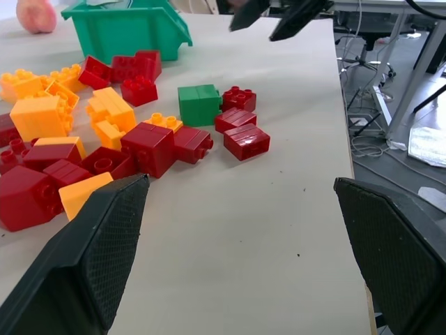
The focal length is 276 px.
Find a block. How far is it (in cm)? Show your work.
Location: (200, 104)
Endpoints: (179, 107), (221, 104)
Span in the image = √((221 - 179)² + (107 - 104)²) = 42 px
Real span ≈ 4.1 cm
Depth = focal length × real span / span in the image = 276 × 4.1 / 42 = 26.9 cm
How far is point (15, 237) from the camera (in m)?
0.171
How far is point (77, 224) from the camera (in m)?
0.064
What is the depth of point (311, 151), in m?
0.245
